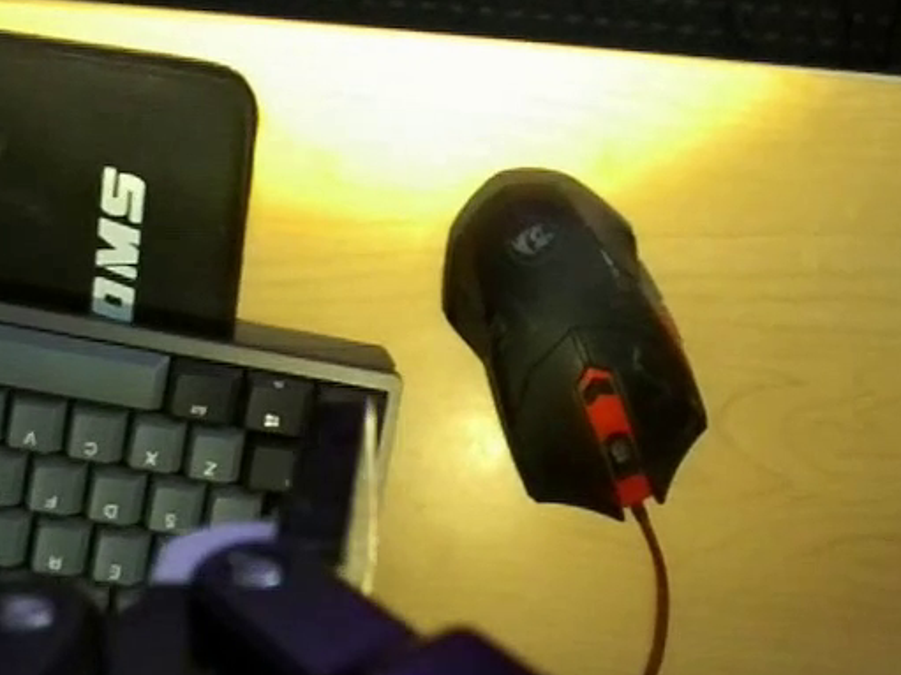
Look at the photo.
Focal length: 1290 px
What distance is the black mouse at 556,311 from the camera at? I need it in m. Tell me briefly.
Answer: The black mouse at 556,311 has a depth from the camera of 0.41 m.
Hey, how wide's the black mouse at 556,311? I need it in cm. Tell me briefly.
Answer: The black mouse at 556,311 has a width of 6 cm.
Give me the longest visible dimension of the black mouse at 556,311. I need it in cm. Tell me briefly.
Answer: In real life, the black mouse at 556,311 is about 12 cm long.
